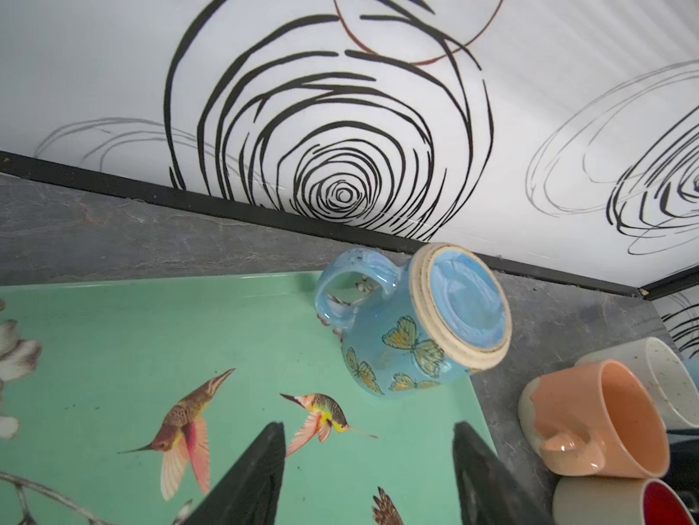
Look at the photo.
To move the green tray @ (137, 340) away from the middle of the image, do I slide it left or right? left
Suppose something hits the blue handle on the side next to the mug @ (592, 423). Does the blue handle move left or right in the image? left
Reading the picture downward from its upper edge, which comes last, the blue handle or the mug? the mug
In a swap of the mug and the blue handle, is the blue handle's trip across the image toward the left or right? right
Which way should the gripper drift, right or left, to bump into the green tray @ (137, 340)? left
